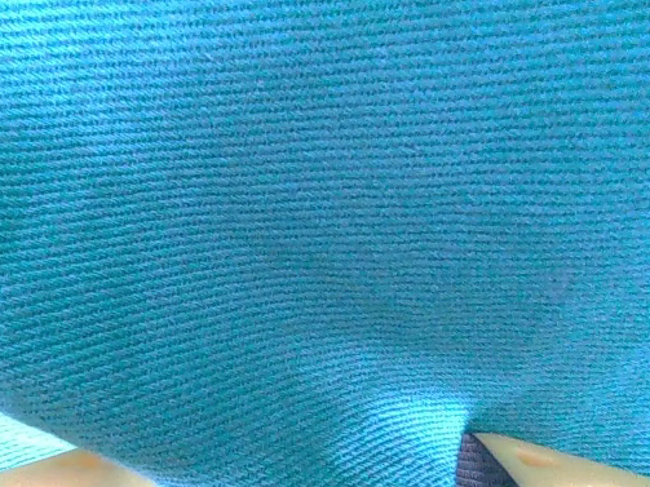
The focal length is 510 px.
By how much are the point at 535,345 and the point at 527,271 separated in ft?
0.045

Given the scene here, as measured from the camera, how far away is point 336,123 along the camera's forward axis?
0.071 meters

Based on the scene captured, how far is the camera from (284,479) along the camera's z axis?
82mm

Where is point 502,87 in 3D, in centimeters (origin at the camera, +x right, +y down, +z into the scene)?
(2.3, -2.1, 6.9)

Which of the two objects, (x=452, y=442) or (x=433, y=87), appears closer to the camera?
(x=433, y=87)

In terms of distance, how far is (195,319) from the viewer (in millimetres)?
78

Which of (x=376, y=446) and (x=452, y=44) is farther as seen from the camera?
(x=376, y=446)

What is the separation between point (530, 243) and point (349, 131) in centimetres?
3.2

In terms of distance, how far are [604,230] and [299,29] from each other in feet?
0.175

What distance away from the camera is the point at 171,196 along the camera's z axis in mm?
73

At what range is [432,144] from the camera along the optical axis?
72mm

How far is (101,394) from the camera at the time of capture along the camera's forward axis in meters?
0.072

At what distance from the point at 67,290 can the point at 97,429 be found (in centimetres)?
2.1

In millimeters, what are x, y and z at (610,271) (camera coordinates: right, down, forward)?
(45, 4, 80)

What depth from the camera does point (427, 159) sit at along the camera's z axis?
0.239ft

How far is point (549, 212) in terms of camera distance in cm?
7.6

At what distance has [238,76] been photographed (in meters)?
0.068

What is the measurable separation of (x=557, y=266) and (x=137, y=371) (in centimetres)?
6.6

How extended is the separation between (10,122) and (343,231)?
0.159ft

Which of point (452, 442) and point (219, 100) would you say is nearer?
point (219, 100)

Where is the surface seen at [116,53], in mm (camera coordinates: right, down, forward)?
(-27, -25, 67)
